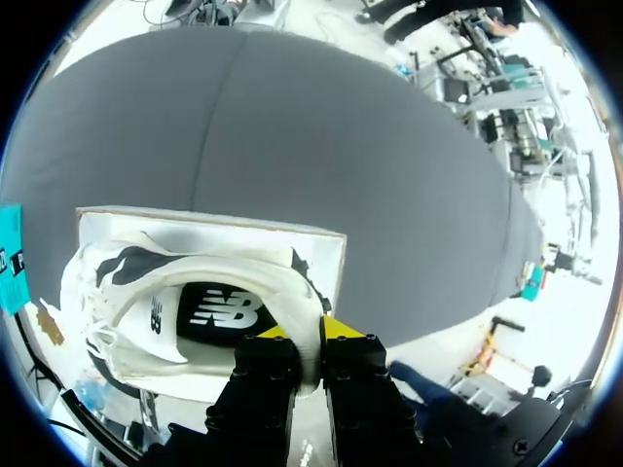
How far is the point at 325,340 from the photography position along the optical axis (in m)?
0.087

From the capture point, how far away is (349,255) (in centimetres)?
37.4

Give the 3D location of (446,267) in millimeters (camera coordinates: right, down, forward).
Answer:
(375, 80, 485)

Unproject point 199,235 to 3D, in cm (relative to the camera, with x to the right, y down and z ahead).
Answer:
(-11.0, -0.3, 17.9)

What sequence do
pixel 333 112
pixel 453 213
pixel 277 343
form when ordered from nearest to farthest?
pixel 277 343, pixel 333 112, pixel 453 213

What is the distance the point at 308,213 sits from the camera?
13.29 inches

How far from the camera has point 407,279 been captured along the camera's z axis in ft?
1.425

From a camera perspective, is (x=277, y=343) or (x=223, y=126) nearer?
(x=277, y=343)

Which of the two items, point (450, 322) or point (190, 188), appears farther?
point (450, 322)

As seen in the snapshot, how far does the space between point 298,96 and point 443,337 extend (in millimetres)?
2671

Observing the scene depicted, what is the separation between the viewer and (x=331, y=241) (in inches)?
9.11

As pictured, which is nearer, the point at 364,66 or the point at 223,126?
the point at 223,126

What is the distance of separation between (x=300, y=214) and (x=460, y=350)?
3.566 meters

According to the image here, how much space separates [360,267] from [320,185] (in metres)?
0.171

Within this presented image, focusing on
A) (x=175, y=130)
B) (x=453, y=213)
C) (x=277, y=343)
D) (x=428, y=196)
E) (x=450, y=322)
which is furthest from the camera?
(x=450, y=322)

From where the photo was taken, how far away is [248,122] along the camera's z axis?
28.2 cm

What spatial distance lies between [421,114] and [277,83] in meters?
0.353

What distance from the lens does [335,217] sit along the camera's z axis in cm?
35.4

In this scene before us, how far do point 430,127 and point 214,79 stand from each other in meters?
0.496

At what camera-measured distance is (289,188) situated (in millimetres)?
321

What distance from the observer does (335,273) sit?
0.241 m

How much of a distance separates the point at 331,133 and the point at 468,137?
521 mm

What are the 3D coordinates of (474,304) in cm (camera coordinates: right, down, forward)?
(65.5, 26.5, 60.9)
